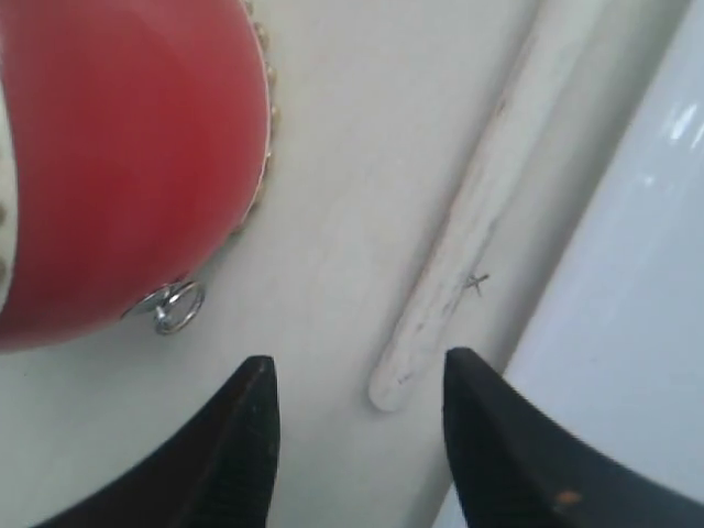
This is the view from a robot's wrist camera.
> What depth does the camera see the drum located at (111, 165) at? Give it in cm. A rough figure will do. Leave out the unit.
11
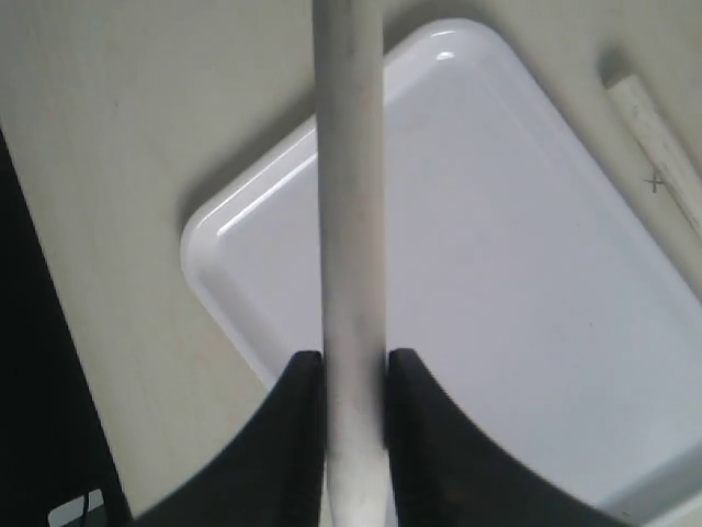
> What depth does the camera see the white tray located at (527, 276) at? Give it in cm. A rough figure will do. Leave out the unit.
27
